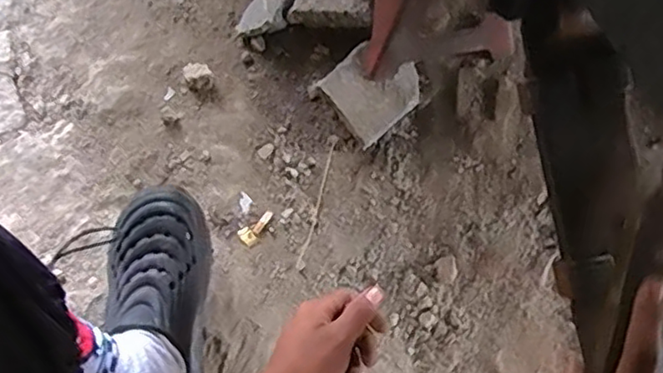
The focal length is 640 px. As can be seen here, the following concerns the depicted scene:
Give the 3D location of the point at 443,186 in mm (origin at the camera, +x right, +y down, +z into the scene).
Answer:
(129, 0, 734)

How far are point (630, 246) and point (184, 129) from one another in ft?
1.780

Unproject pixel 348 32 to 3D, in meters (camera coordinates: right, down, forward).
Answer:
(0.021, -0.192, 0.798)

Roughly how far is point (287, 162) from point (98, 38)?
30.9 cm

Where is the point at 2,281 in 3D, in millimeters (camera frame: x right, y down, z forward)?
(-218, 63, 425)

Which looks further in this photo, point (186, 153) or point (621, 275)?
point (186, 153)

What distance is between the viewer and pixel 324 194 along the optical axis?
0.758 metres

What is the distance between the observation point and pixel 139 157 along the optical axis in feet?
2.563

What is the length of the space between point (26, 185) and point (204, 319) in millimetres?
275

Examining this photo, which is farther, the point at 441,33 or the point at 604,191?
the point at 441,33

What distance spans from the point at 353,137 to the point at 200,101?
0.657ft

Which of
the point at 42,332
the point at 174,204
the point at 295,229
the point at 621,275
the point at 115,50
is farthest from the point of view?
the point at 115,50

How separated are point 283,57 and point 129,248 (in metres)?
0.311

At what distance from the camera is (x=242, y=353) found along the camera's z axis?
0.703 m

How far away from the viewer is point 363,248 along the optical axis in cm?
73.4

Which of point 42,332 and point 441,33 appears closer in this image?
point 42,332

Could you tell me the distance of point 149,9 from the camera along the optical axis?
852 millimetres

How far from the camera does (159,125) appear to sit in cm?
79.4

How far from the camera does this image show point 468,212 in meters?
0.718

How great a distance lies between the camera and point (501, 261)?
70.4cm

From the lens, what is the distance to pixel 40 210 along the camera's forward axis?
2.487ft

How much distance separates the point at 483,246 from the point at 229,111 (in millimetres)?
347

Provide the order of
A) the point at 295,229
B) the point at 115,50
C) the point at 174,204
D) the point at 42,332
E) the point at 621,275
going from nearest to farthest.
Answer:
1. the point at 621,275
2. the point at 42,332
3. the point at 174,204
4. the point at 295,229
5. the point at 115,50
